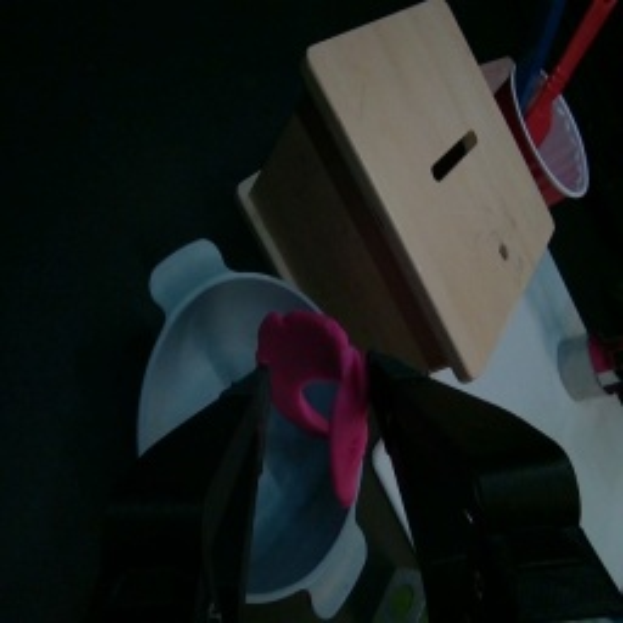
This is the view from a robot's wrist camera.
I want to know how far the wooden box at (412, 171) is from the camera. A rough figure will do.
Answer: Approx. 22 centimeters
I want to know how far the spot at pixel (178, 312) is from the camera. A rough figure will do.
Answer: Approx. 20 centimeters
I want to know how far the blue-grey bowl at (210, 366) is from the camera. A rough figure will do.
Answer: Approx. 25 centimeters
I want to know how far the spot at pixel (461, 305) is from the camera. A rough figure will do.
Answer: Approx. 21 centimeters
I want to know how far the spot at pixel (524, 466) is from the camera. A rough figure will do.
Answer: Approx. 7 centimeters
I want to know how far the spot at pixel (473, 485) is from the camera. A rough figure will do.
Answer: Approx. 7 centimeters
